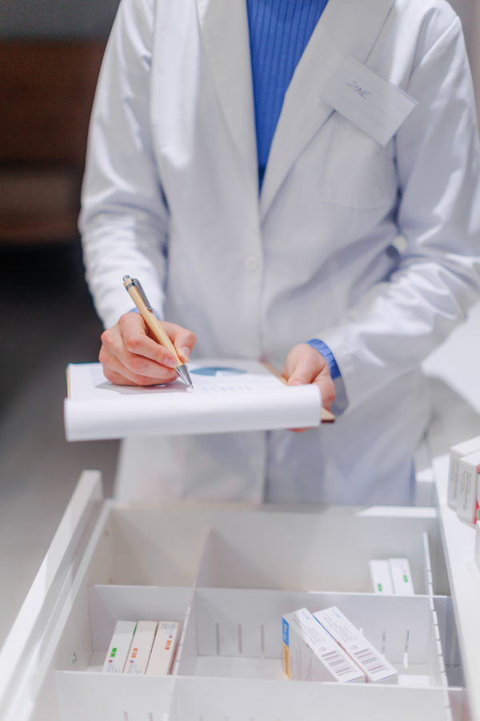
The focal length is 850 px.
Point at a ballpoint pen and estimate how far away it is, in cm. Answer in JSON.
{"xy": [154, 324], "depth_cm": 91.5}
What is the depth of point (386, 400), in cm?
120.0
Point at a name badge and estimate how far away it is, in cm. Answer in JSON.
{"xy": [368, 100], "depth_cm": 102.1}
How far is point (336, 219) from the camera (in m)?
1.077
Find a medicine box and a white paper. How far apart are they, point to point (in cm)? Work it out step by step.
Medicine box: pixel (314, 652), depth ≈ 88.5 cm
White paper: pixel (186, 405), depth ≈ 81.8 cm
Offset across the image ≈ 28.9 cm
Depth offset = 88.5 - 81.8 = 6.7 cm
Straight-line distance = √(offset across the image² + depth offset²) = √(28.9² + 6.7²) = 29.7 cm
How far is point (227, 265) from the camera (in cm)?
112.0
